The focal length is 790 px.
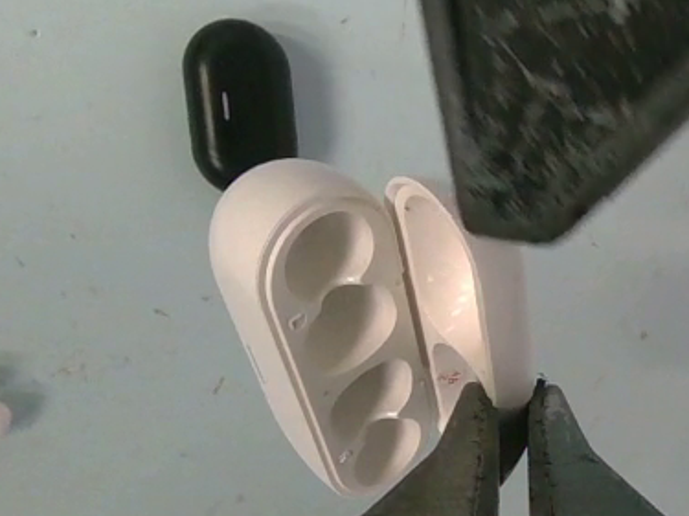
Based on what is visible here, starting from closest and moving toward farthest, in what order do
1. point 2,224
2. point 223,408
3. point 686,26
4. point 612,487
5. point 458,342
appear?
1. point 686,26
2. point 612,487
3. point 458,342
4. point 2,224
5. point 223,408

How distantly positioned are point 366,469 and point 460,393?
0.027 m

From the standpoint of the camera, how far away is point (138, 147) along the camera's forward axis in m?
0.331

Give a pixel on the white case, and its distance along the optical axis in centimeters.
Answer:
[322,313], 12.6 centimeters

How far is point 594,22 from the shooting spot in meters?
0.069

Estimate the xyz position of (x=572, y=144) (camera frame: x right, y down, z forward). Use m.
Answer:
(0.023, -0.011, 0.077)

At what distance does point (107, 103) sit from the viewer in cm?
32.8

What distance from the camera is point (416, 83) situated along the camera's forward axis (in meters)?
0.358

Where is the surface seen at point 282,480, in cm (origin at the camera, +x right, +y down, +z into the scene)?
(-2.5, 9.6, 34.9)

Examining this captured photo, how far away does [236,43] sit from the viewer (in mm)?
318

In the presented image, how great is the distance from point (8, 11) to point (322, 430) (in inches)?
9.69

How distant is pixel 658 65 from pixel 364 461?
9.7cm

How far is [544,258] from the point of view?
0.377 meters

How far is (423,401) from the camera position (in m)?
0.142

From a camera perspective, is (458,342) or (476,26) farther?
(458,342)

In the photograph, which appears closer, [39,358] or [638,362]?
[39,358]

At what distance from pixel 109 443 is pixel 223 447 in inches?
1.68

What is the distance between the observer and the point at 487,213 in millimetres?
86
